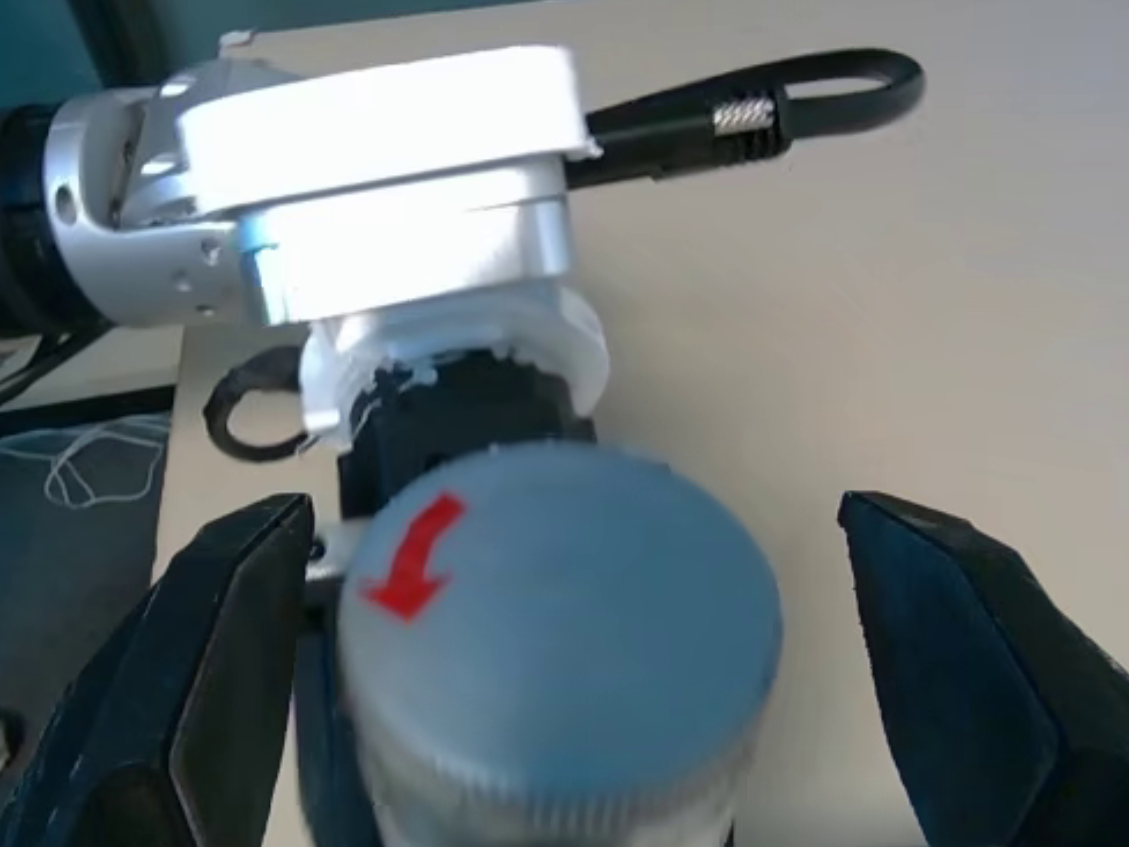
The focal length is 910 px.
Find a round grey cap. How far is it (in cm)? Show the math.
Position in the image: (558, 609)
Opposite edges: (340, 657), (778, 618)
Apparent size = sqrt((778 - 340)**2 + (657 - 618)**2) = 440 px
Actual size ~ 5.0 cm
Depth = focal length * actual size / apparent size = 910 * 5.0 / 440 = 10.3 cm
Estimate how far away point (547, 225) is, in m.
0.14
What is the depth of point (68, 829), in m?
0.07
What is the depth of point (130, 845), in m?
0.07
